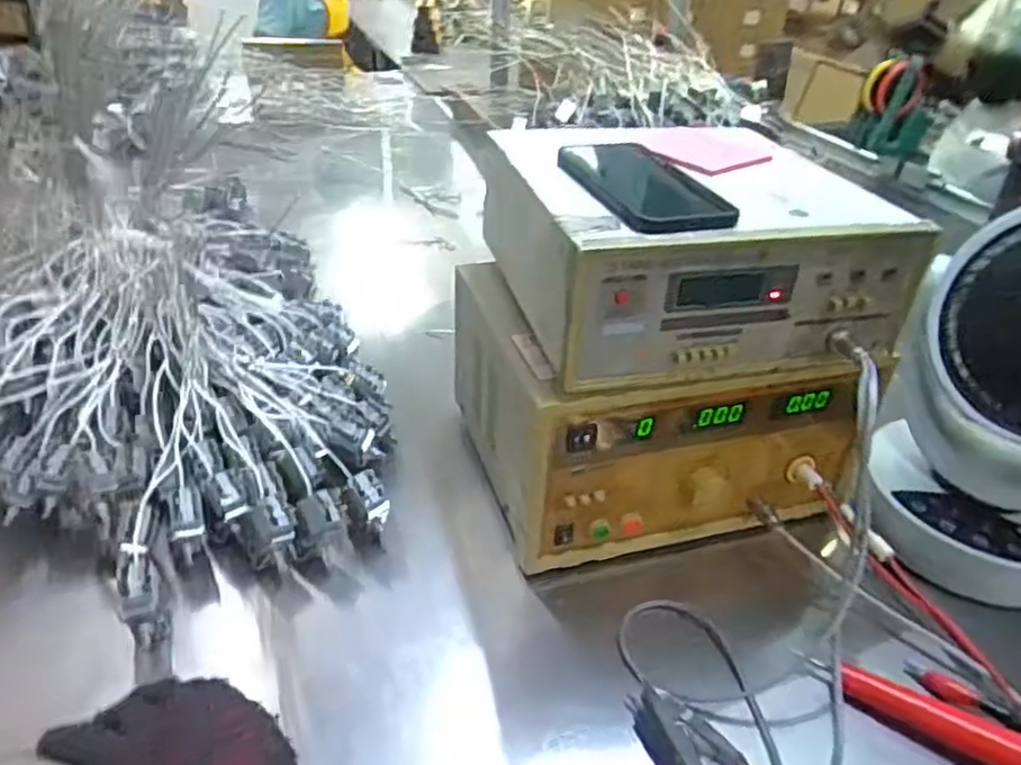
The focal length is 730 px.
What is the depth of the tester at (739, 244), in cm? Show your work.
Edges: (486, 246), (940, 229)
Physical size ≈ 36.7 cm
Apparent size = √((940 − 486)² + (246 − 229)²) = 454 px
Depth = focal length × physical size / apparent size = 730 × 36.7 / 454 = 59.0 cm
